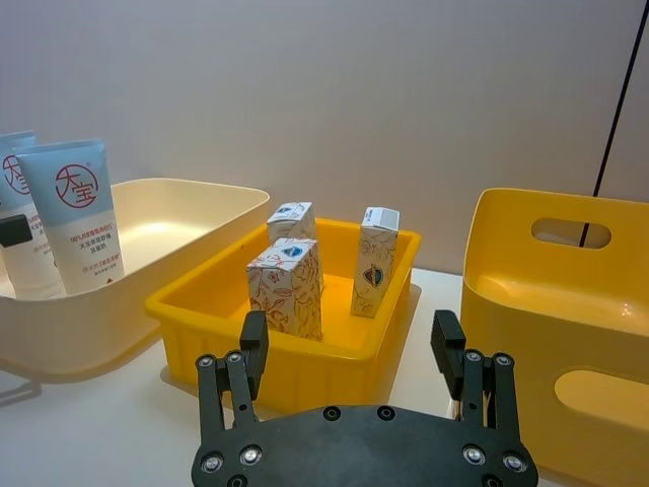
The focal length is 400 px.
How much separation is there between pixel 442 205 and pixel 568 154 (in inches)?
5.66

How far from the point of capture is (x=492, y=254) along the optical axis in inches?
19.12

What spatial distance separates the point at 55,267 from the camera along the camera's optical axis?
418mm

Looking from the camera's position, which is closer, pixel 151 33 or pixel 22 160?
pixel 22 160

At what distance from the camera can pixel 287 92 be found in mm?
512

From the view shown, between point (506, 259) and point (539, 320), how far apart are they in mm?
296

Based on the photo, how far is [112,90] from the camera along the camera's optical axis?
2.009 feet

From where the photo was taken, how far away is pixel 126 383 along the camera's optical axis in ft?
1.051

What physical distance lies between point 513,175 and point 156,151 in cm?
51.5

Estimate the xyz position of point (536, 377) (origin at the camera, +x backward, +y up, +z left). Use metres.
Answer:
(-0.225, -0.077, -0.120)

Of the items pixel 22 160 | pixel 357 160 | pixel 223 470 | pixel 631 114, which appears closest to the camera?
pixel 223 470

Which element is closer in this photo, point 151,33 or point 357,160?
point 357,160

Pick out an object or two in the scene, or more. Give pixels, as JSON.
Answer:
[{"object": "yellow tray", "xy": [203, 304]}]

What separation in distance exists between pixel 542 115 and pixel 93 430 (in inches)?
19.67

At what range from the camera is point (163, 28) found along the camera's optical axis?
542 millimetres

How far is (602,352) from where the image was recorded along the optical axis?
0.201 meters

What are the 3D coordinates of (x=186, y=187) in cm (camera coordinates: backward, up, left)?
(-61.8, 8.7, 21.8)

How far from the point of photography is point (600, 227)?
17.34 inches
